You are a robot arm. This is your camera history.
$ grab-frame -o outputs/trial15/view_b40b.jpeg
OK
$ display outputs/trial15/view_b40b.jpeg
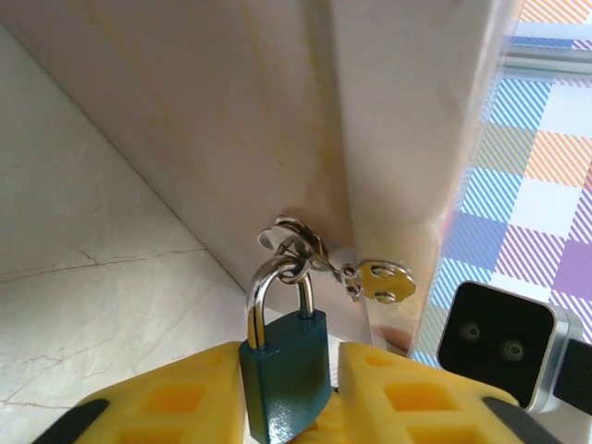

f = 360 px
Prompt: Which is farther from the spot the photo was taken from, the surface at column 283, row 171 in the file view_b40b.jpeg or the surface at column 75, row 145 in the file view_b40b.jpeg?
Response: the surface at column 75, row 145 in the file view_b40b.jpeg

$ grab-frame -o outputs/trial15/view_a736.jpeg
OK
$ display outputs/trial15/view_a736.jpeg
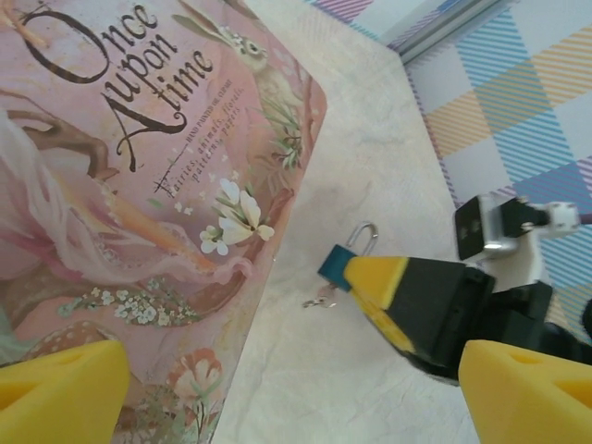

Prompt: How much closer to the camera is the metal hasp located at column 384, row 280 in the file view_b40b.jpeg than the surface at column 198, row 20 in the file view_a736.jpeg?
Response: 8.7 cm

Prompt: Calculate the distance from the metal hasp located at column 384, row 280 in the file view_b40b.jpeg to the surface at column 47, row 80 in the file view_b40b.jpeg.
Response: approx. 8.7 cm

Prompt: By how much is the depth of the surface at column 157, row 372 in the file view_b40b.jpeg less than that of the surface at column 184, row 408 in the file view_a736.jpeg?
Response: 4.2 cm

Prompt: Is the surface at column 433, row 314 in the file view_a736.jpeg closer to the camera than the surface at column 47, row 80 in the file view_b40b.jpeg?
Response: nope

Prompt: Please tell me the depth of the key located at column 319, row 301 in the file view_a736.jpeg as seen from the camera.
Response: approx. 29.7 cm

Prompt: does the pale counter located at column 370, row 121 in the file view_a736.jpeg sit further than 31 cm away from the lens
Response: yep

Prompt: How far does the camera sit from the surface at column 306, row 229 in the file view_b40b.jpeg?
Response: approx. 8.4 cm

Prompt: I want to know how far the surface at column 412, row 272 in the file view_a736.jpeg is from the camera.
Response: approx. 21.3 cm

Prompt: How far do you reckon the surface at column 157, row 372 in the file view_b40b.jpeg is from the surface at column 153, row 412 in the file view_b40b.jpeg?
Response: approx. 1.1 cm

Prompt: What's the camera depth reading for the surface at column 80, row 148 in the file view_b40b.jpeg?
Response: approx. 9.0 cm

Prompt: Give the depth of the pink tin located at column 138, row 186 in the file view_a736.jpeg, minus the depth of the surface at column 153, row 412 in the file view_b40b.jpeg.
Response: 6.3 cm

